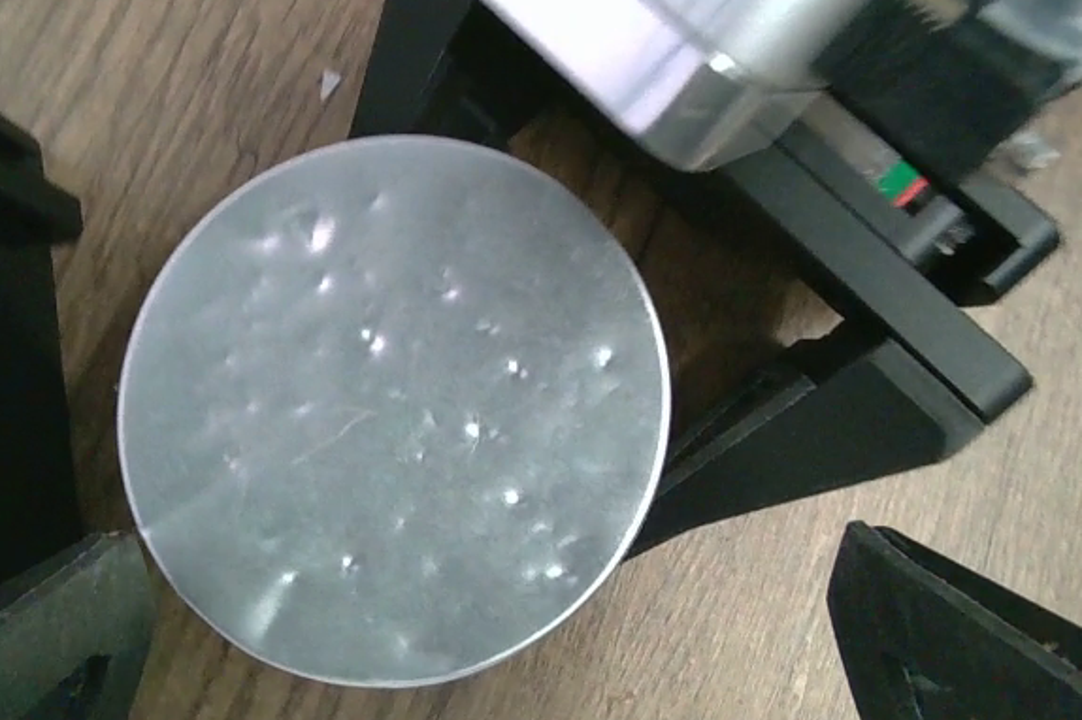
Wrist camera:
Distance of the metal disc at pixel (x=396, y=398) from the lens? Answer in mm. 110
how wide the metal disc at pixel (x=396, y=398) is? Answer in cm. 8.2
